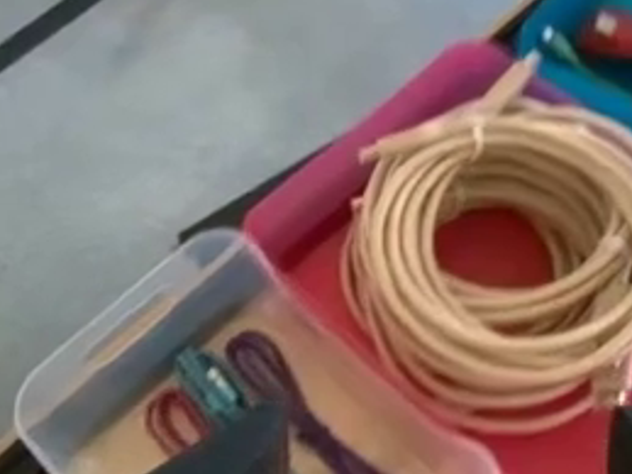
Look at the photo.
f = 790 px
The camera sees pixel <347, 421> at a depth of 41 centimetres.
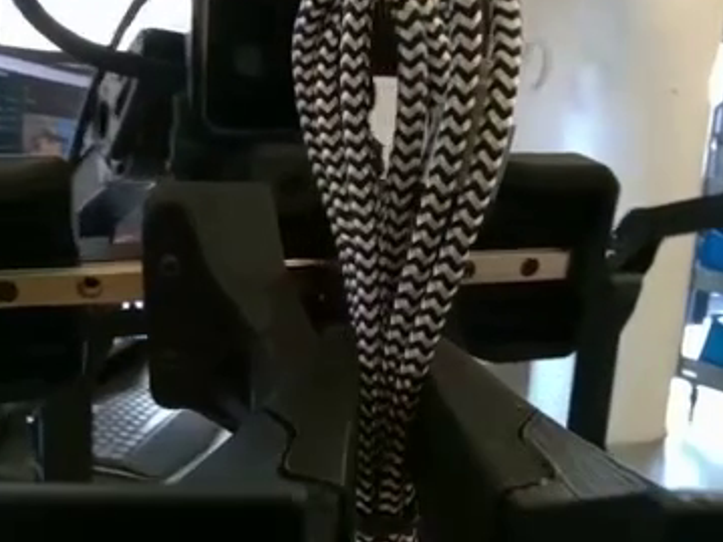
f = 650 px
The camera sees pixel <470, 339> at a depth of 20 centimetres.
